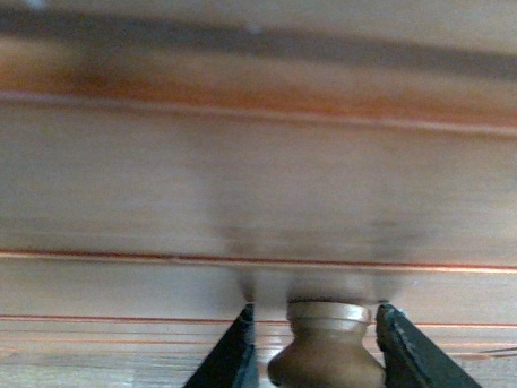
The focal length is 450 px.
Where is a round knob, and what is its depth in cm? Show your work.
Location: (325, 370)
Endpoints: (278, 354), (370, 354)
Size in pixels = 370 − 278 = 92 px
Real size ≈ 1.9 cm
Distance from the camera = focal length × real size ÷ size in pixels = 450 × 1.9 ÷ 92 = 9.3 cm
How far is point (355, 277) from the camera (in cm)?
8.2
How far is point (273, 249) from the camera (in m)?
0.069
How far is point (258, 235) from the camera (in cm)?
6.4
